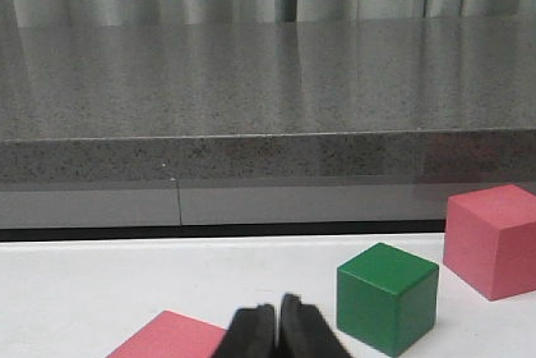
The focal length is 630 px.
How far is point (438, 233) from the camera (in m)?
0.566
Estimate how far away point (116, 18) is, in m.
1.112
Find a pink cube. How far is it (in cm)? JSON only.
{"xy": [506, 235], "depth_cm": 44.0}
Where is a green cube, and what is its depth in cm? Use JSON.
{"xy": [386, 284], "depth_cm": 39.3}
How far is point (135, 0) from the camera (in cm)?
112.3
